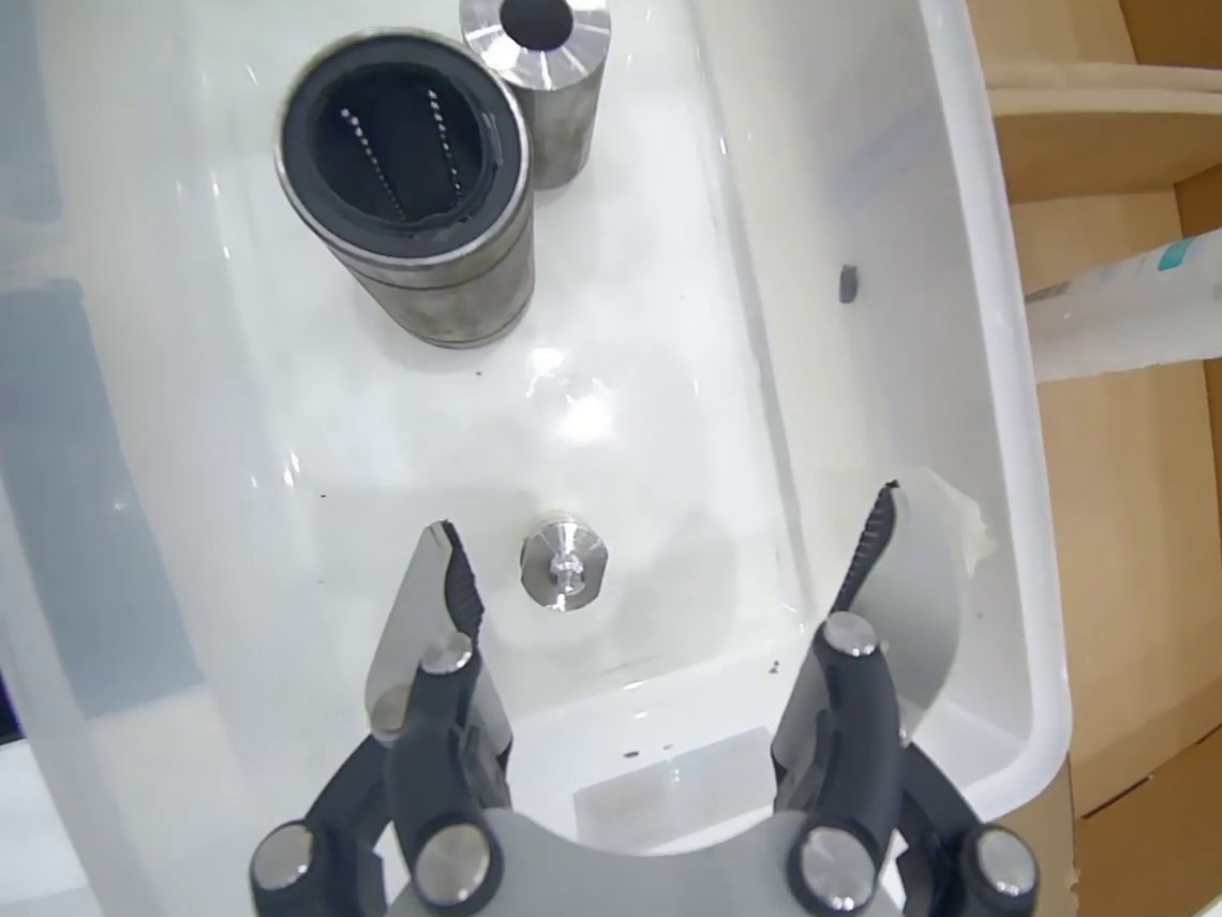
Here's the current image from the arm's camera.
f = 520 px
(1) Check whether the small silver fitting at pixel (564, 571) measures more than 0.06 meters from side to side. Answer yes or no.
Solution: No.
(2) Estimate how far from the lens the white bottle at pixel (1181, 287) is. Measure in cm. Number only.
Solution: 14.2
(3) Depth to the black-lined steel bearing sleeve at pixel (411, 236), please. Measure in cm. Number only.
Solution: 10.5
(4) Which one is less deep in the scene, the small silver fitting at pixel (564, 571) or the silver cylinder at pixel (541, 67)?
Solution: silver cylinder
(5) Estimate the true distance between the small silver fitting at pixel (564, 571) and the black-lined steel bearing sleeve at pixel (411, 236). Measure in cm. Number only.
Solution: 11.0
